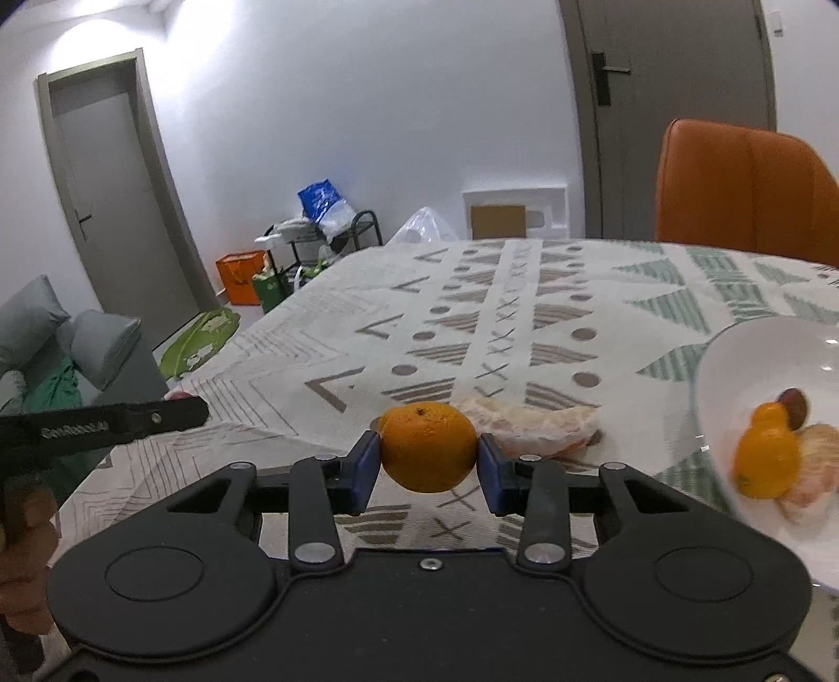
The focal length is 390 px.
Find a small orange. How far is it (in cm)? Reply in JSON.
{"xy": [429, 444], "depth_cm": 12.0}
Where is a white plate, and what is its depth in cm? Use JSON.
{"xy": [759, 358], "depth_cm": 18.6}
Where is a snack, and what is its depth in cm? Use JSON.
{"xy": [519, 429], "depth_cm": 19.8}
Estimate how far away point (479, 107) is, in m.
1.402
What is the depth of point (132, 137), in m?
1.708
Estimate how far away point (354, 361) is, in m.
0.303
